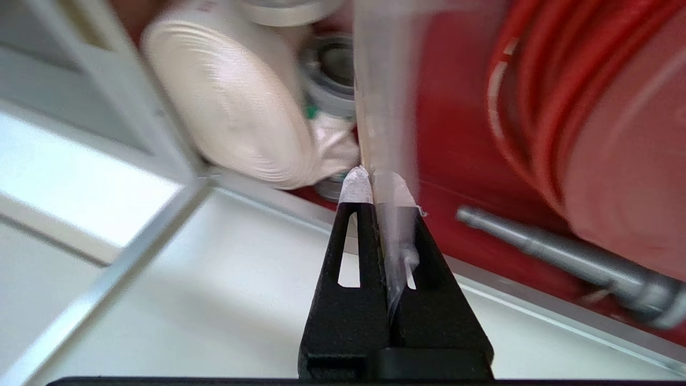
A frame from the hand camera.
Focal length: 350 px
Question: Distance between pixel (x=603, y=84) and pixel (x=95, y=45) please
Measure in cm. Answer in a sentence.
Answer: That's roughly 43.2 cm.

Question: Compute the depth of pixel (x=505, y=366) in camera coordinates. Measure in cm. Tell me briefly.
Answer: Depth: 43.9 cm.

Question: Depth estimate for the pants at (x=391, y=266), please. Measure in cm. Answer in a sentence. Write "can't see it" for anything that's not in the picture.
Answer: can't see it

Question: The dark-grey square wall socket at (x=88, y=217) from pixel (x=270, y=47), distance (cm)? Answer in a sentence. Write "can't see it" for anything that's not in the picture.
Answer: can't see it

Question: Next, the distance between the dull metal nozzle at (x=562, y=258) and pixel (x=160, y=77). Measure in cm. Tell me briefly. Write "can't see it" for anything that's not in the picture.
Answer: About 55.9 cm apart.

